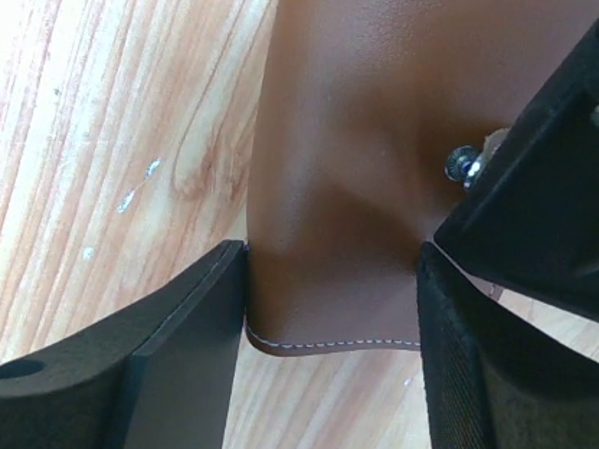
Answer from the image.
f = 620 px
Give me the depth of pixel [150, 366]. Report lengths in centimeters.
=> Roughly 8.3 cm.
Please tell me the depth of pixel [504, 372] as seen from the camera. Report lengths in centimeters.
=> Roughly 7.2 cm.
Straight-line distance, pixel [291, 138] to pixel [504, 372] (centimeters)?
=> Roughly 8.1 cm.
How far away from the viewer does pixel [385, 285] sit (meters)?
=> Roughly 0.151 m.
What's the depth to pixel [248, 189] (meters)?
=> Roughly 0.154 m.
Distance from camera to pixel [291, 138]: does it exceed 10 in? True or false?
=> False.
